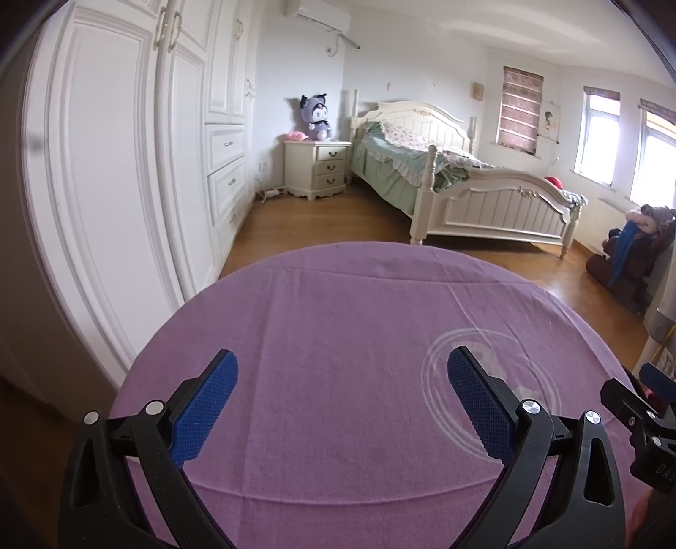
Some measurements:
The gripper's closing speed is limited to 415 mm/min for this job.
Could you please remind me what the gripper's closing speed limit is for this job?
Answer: The gripper's closing speed limit is 415 mm/min.
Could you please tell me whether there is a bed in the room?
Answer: Yes, there is.
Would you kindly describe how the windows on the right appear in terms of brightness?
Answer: They look very bright and washed out by the daylight.
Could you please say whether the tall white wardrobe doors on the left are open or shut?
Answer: They are shut.
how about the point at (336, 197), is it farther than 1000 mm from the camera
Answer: Yes
